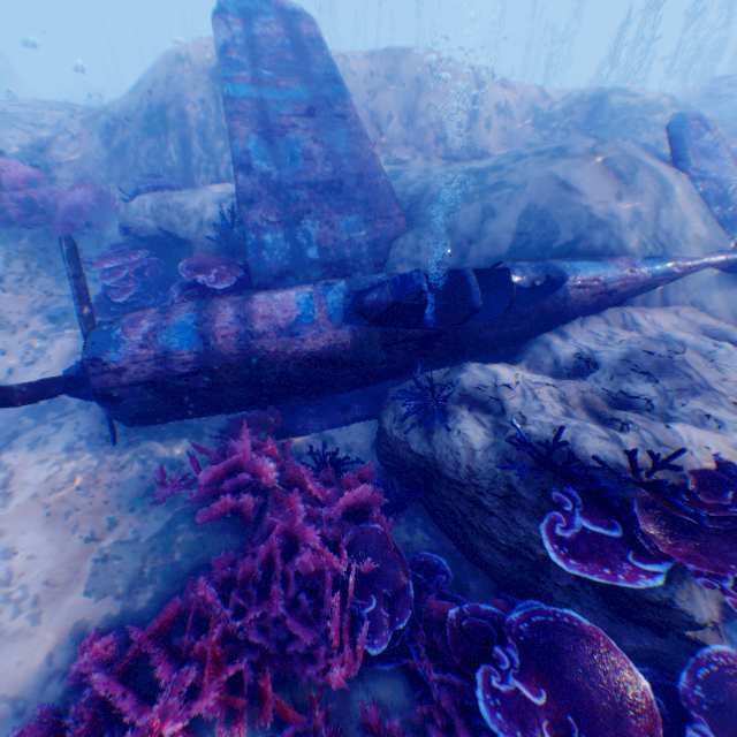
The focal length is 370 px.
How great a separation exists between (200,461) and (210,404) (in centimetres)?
81

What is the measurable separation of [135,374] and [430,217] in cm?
472

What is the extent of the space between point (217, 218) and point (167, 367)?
12.5ft

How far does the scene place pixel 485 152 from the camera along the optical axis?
830cm

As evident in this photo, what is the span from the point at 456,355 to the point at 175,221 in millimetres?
5737

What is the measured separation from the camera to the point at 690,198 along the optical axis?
209 inches

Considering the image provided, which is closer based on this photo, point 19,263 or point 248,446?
point 248,446

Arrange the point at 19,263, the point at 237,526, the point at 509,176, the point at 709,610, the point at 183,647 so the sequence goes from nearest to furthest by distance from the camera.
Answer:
the point at 709,610, the point at 183,647, the point at 237,526, the point at 509,176, the point at 19,263

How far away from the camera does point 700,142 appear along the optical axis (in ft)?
18.9

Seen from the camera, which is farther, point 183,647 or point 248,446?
point 248,446

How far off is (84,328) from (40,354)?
7.08 feet

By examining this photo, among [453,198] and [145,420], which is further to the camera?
[453,198]

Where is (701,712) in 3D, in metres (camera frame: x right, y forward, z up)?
(2.37, 2.62, -2.44)

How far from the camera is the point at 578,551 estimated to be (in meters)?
2.52

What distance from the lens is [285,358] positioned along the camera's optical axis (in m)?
4.12

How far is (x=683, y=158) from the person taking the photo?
565 cm

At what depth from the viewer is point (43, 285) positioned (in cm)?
729

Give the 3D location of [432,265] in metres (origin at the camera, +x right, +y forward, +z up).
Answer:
(0.96, 5.56, 1.55)

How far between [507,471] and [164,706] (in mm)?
3106

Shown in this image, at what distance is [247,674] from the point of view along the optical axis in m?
2.90

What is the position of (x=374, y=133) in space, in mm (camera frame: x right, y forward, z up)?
(142, 8250, 5272)

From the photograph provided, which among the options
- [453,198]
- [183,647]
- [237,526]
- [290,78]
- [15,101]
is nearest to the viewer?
[183,647]

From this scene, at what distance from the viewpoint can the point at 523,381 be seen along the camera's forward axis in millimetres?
3963
